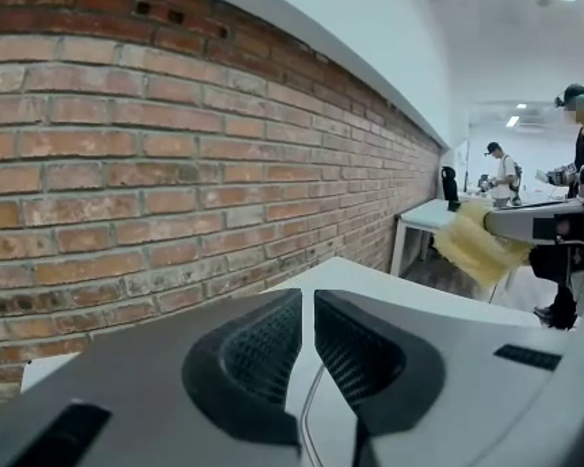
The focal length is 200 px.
Less than 0.4 metres from the camera: is that where pixel (305, 228) is?
No
Depth to pixel (449, 96), please.
Depth: 1.745 metres.
I'd like the distance from the camera to pixel (354, 11).
Pixel (354, 11) sits about 0.397 metres away.
Is pixel (293, 222) nearer to the camera than pixel (256, 80), or the other way round?
That would be pixel (256, 80).
How far is pixel (305, 228) away from pixel (293, 222)?
About 0.067 metres.
